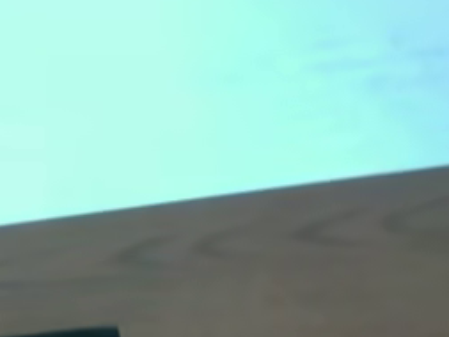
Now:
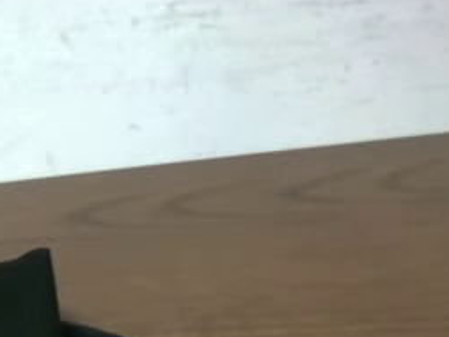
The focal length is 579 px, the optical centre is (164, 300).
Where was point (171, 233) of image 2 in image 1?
[203, 274]
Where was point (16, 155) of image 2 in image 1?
[70, 194]
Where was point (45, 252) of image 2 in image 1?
[114, 328]
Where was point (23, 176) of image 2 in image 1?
[76, 211]
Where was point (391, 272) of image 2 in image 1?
[382, 317]
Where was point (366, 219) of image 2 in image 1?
[366, 262]
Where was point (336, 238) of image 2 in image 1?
[340, 282]
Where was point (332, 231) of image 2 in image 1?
[337, 274]
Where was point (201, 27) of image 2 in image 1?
[228, 88]
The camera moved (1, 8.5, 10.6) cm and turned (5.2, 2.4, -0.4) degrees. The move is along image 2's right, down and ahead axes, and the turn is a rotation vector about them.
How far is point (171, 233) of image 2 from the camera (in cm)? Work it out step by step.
In image 1: (203, 274)
Lens distortion: small
With the camera's turn undone = (203, 274) rotated by (-5.2, -2.4, 0.4) degrees = (179, 327)
Shift in y = 327 − 233 = 94 px
Pixels from centre = 327 − 300 = 27 px
Depth = (focal length × move down − pixels from centre × move ahead) ÷ shift = (579 × 8.5 − 27 × 10.6) ÷ 94 = (4921.5 − 286.2) ÷ 94 = 4635.3 ÷ 94 = 49.3 cm
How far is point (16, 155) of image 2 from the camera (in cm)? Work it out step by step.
In image 1: (70, 194)
Lens distortion: small
With the camera's turn undone = (70, 194) rotated by (-5.2, -2.4, 0.4) degrees = (47, 246)
Shift in y = 246 − 155 = 91 px
Pixels from centre = 246 − 300 = -54 px
Depth = (focal length × move down − pixels from centre × move ahead) ÷ shift = (579 × 8.5 − (-54) × 10.6) ÷ 91 = (4921.5 − (-572.4)) ÷ 91 = 5493.9 ÷ 91 = 60.4 cm
